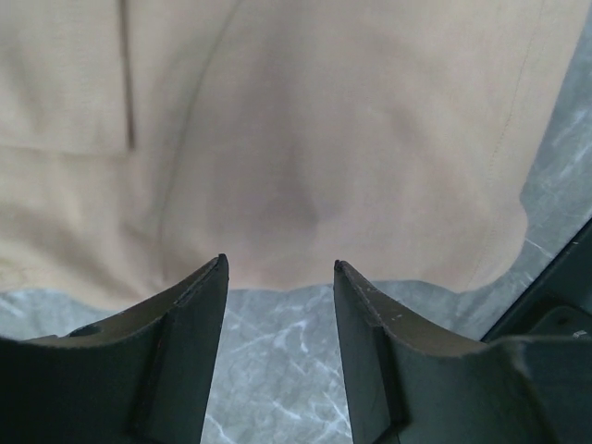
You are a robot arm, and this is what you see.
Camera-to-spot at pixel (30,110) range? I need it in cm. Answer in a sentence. Measured from the camera, the spot at pixel (30,110) is 13.7 cm away.
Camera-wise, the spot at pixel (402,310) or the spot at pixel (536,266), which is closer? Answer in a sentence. Measured from the camera, the closer of the spot at pixel (402,310) and the spot at pixel (536,266) is the spot at pixel (402,310).
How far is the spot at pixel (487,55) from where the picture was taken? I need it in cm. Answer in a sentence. Measured from the camera, the spot at pixel (487,55) is 15.4 cm away.
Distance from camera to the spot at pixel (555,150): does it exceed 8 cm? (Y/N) Y
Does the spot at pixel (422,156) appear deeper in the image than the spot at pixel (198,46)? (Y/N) Y
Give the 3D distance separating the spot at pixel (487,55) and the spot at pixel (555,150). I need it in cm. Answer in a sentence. The actual distance between the spot at pixel (487,55) and the spot at pixel (555,150) is close to 6.5 cm.
